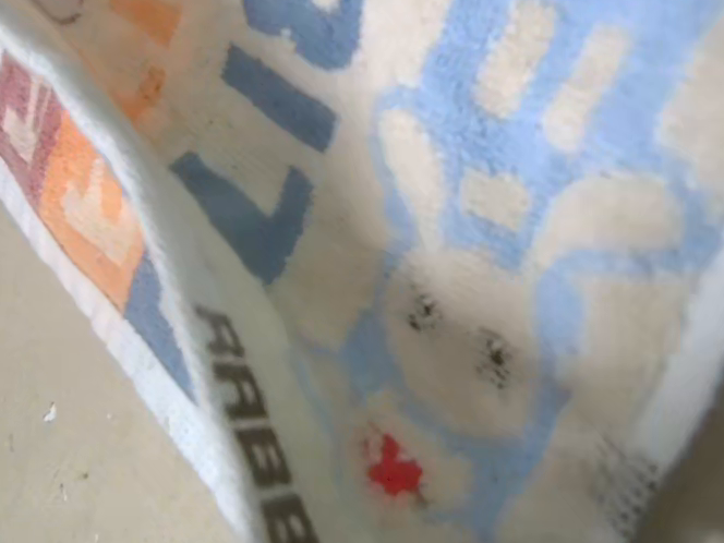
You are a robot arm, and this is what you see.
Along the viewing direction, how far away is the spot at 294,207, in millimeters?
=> Around 145 millimeters
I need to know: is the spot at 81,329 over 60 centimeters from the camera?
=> No
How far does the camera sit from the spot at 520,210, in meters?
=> Around 0.110 meters
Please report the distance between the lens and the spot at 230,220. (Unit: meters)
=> Around 0.157 meters
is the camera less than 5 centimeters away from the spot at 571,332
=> No
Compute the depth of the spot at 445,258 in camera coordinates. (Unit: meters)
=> Around 0.120 meters
